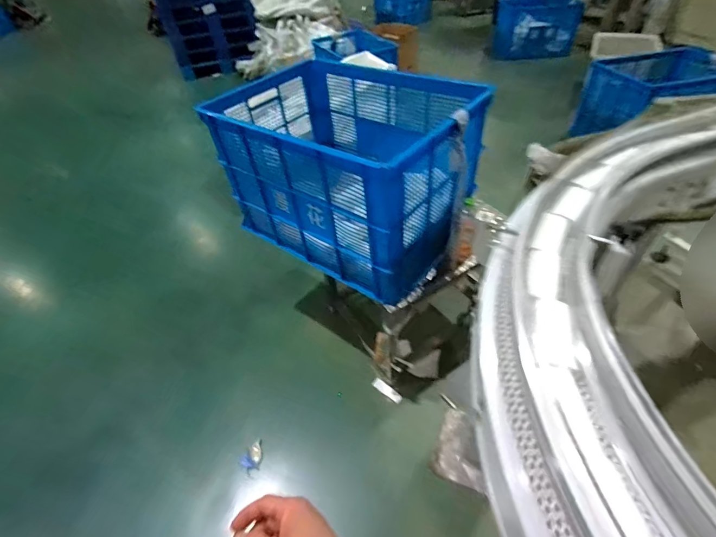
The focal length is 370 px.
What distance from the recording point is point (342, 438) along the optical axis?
58.11 inches

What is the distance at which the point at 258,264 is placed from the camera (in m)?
1.817

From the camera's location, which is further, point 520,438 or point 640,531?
point 520,438

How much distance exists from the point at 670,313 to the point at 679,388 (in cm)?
42.1

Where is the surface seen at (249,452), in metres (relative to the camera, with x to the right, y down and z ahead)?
(-0.404, 0.687, 1.383)

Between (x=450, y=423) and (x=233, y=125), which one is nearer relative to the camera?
(x=233, y=125)

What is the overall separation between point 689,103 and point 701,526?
1.155 m

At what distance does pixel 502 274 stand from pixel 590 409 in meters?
0.274

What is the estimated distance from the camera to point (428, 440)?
4.559 feet

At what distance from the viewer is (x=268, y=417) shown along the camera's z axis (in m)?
1.496

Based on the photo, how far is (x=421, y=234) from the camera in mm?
1171

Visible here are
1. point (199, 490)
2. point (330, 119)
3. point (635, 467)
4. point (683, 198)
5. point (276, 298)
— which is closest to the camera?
point (635, 467)

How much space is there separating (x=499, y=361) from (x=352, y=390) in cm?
100.1

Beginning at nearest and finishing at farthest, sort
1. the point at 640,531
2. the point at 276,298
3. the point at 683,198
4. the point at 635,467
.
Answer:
1. the point at 640,531
2. the point at 635,467
3. the point at 683,198
4. the point at 276,298

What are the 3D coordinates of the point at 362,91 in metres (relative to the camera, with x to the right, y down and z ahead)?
(0.016, -0.687, 1.441)

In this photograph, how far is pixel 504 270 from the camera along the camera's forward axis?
0.736 meters

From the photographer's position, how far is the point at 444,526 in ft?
4.023

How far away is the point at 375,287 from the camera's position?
3.944ft

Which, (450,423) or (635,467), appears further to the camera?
(450,423)

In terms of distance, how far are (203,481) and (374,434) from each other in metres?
0.655

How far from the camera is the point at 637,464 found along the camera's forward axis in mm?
485

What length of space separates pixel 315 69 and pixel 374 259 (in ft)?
2.813

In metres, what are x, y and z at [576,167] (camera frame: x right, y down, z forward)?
(0.541, -0.249, 0.915)
